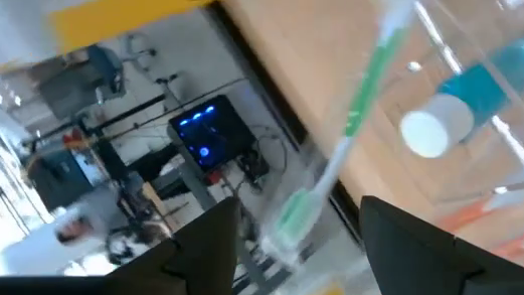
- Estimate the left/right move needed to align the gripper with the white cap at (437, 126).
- right 5.6 centimeters
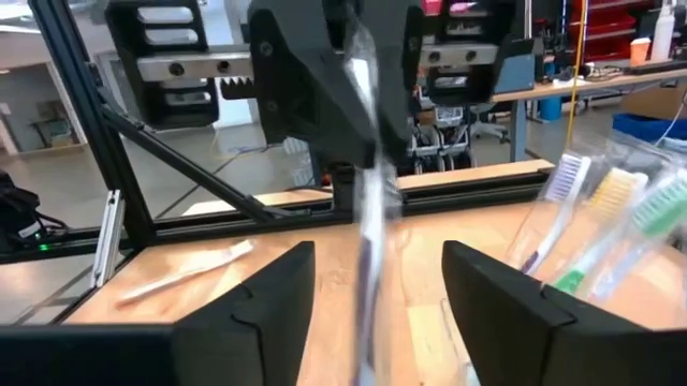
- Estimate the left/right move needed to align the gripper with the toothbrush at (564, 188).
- right 12.4 centimeters
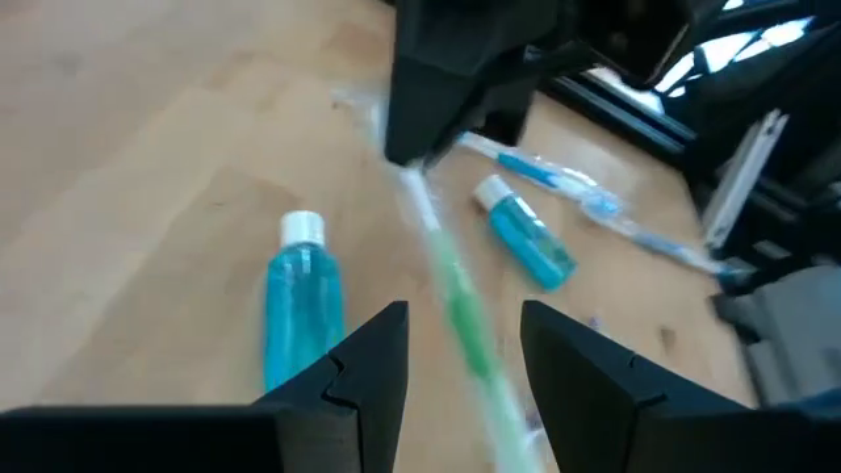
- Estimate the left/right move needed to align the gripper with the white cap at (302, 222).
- left 7.3 centimeters
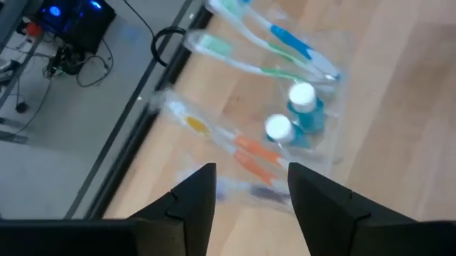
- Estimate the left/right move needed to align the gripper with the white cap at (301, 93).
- right 5.3 centimeters
